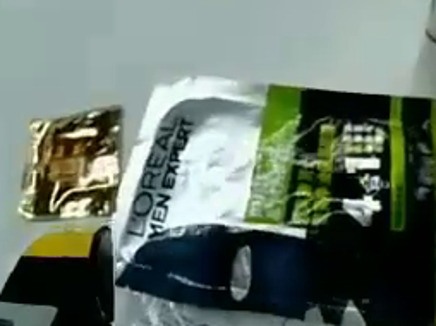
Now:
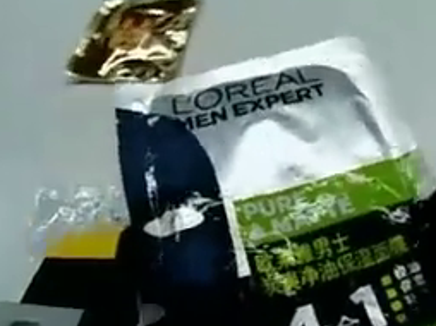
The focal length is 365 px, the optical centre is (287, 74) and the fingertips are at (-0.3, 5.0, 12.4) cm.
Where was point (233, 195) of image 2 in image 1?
[238, 219]
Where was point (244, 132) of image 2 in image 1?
[190, 189]
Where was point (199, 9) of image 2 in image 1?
[121, 122]
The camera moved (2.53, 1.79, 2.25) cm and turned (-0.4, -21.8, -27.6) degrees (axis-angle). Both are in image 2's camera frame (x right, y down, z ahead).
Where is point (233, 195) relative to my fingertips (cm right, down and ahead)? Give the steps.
In image 1: (238, 219)
Lens distortion: too large to triangulate
Estimated depth ≈ 12.8 cm
Right of the camera ≈ -2.0 cm
Down from the camera ≈ 4.4 cm
From the fingertips = (right, down, depth) − fingertips = (-2.0, 4.4, 12.8) − (-0.3, 5.0, 12.4) = (-1.7, -0.6, 0.4) cm
Would closing now pinch that exact spot? yes
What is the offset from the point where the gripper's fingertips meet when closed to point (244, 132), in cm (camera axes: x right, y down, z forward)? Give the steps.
In image 1: (190, 189)
Lens distortion: too large to triangulate
Estimated depth ≈ 14.6 cm
Right of the camera = (x − centre x) × depth ÷ focal length = (244 − 287) × 14.6 ÷ 365 = -1.7 cm
Down from the camera = (y − centre y) × depth ÷ focal length = (132 − 74) × 14.6 ÷ 365 = 2.3 cm
From the fingertips = (right, down, depth) − fingertips = (-1.7, 2.3, 14.6) − (-0.3, 5.0, 12.4) = (-1.4, -2.7, 2.2) cm
Would closing now pinch that exact spot? no
